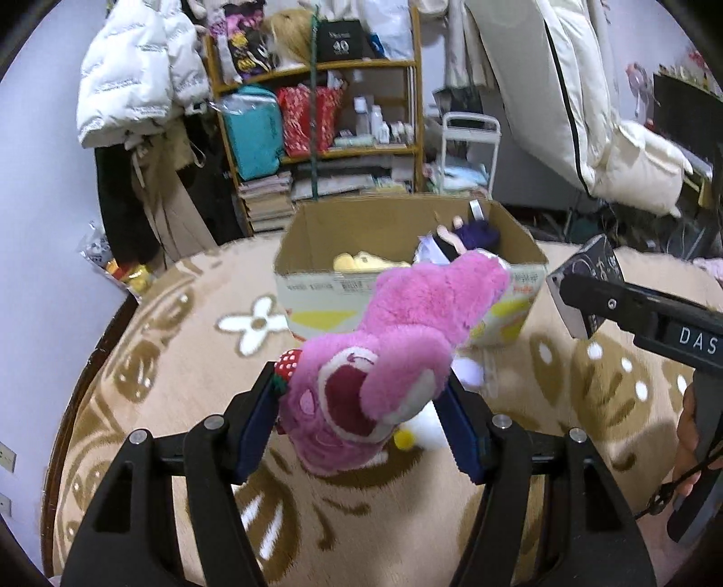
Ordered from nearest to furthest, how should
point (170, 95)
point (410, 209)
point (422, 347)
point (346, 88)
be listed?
point (422, 347) → point (410, 209) → point (170, 95) → point (346, 88)

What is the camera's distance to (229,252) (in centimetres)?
44.9

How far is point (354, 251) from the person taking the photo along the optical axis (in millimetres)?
355

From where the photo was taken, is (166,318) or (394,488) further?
(166,318)

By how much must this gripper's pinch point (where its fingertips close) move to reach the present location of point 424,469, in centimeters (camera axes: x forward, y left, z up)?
(6.5, -5.6, -11.1)

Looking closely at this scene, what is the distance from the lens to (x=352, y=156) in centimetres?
93.9

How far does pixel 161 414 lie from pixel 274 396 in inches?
9.59

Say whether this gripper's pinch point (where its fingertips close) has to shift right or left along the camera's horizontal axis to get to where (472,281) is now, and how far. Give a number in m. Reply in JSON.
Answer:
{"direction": "right", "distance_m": 0.046}

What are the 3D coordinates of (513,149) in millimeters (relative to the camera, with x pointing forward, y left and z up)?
(1057, -750, 699)

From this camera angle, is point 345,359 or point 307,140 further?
point 307,140

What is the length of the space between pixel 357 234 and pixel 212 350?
226 millimetres

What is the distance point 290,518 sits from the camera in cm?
16.7

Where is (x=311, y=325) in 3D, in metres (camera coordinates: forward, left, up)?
(0.242, 0.041, -0.027)

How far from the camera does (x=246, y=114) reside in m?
0.68

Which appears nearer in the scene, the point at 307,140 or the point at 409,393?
the point at 409,393

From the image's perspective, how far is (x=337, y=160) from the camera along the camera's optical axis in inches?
37.12

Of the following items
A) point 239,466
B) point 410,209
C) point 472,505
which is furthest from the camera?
point 410,209

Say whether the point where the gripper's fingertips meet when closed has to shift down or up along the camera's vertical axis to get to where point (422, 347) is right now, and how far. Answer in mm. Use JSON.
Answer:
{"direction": "up", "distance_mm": 19}

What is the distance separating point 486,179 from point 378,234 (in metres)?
0.72

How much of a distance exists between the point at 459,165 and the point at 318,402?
1003mm

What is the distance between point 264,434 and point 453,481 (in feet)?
0.61

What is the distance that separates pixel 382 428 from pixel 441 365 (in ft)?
0.09

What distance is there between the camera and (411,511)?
169 millimetres

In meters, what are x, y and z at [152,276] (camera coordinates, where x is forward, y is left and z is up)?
(0.860, 0.791, 0.070)

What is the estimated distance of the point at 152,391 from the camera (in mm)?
253

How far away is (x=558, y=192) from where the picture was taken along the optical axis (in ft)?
3.81

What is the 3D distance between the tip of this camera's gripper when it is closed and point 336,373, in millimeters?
46
